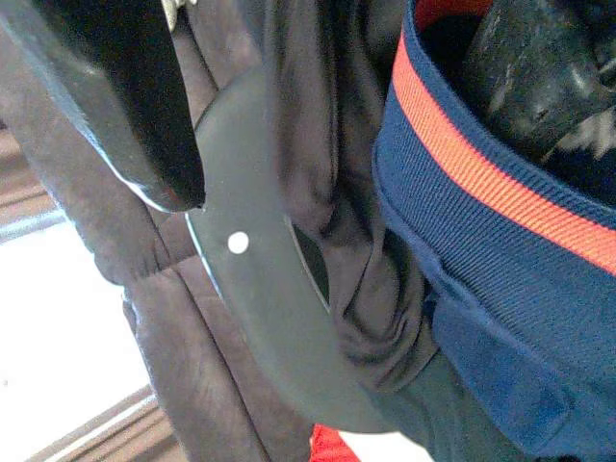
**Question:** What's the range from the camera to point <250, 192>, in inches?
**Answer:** Around 14.0 in.

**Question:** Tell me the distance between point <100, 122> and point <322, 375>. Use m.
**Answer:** It comes to 0.347 m.

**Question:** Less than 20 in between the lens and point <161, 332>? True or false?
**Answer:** false

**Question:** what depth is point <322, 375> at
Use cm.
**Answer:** 37.0 cm from the camera.

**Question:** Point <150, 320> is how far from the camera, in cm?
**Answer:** Estimated at 92.5 cm.

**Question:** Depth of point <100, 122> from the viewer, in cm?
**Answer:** Estimated at 6.4 cm.

